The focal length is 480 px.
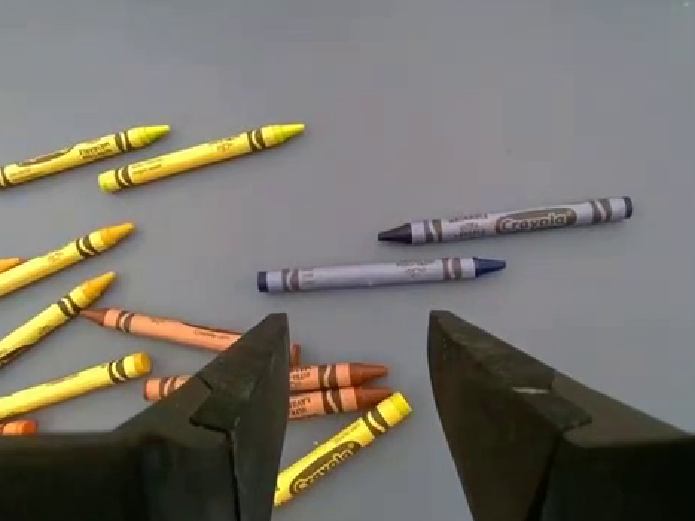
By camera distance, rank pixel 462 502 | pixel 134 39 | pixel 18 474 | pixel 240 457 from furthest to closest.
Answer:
pixel 134 39
pixel 462 502
pixel 240 457
pixel 18 474

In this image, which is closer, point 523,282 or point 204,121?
point 523,282

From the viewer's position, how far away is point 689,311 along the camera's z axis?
176mm

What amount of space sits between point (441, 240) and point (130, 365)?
12.8cm

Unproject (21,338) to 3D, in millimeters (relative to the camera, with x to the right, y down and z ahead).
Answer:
(-133, 32, 186)

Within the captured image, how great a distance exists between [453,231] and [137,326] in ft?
0.417

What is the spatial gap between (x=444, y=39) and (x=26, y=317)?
21.7cm

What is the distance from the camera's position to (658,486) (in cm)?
4.7

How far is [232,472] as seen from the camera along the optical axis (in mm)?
60

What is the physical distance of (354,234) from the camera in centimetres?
19.4

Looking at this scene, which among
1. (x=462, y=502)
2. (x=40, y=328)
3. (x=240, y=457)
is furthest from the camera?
(x=40, y=328)

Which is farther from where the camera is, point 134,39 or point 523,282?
point 134,39

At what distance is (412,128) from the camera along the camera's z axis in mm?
204

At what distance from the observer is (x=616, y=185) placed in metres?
0.190

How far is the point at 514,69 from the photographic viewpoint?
208mm

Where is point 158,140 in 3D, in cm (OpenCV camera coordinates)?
(-8.6, -5.5, 21.3)

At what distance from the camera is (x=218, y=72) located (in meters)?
0.221

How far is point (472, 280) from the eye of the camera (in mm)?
185

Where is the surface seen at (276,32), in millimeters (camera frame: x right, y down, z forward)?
(-34, -108, 225)

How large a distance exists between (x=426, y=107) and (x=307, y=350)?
0.112 metres

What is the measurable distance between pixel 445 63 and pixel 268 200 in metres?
0.097

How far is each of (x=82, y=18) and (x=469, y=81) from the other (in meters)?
0.197

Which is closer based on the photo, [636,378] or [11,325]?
[636,378]
